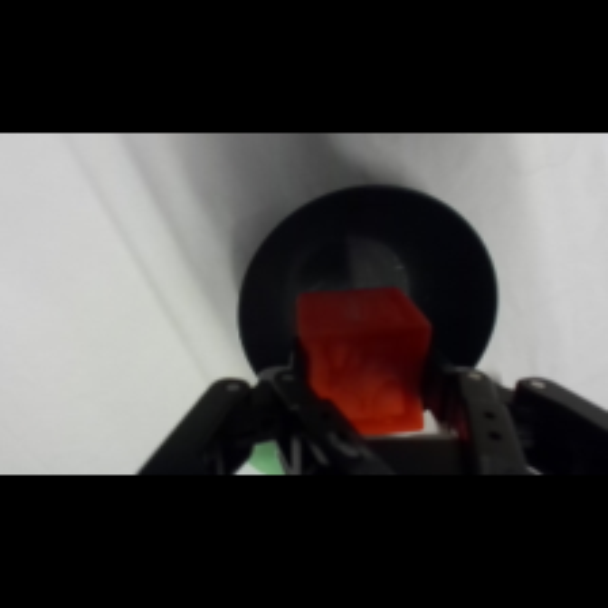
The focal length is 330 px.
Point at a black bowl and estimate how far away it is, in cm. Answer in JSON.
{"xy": [411, 242], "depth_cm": 25.3}
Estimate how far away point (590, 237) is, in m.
0.267
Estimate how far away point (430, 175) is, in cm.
25.2
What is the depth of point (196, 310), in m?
0.285
